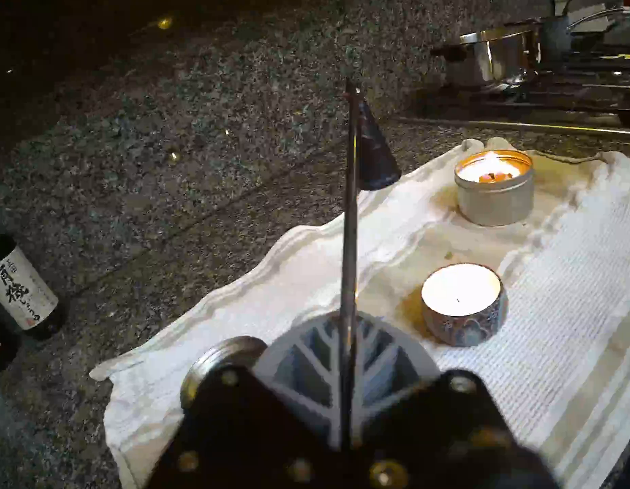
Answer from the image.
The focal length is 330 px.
**For my depth test, please say which of the patterned tin at pixel 463,305 and the spot at 512,131 is the farther object.**
The spot at 512,131.

**For my depth test, please say which of the spot at 565,172 and the spot at 318,328 is the farther object.**
The spot at 565,172.

**For my depth test, please say which of the spot at 392,62 and the spot at 594,474 is the farther object.**
The spot at 392,62.

**For my depth test, please say which of the spot at 446,51 and the spot at 367,69 is the farther object.**
The spot at 367,69.

**I want to know how far the patterned tin at pixel 463,305 is from the spot at 446,51. Round it. Don't use digits.**
Fifty-three centimetres.

